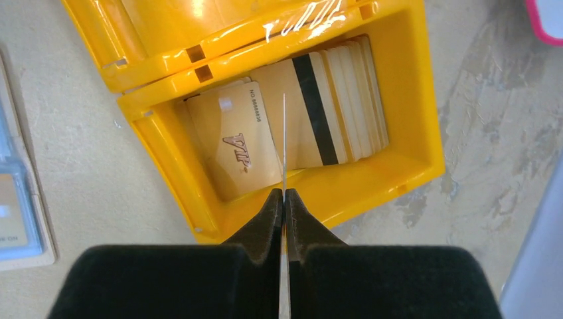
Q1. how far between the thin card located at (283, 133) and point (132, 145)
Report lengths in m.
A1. Around 0.111 m

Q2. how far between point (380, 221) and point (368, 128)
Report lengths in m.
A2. Around 0.124 m

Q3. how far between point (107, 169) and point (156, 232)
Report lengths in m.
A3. Around 0.063 m

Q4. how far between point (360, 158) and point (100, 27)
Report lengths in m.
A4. Around 0.182 m

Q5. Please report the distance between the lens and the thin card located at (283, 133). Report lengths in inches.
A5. Around 8.5 in

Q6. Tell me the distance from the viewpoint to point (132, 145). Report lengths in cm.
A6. Around 21.1 cm

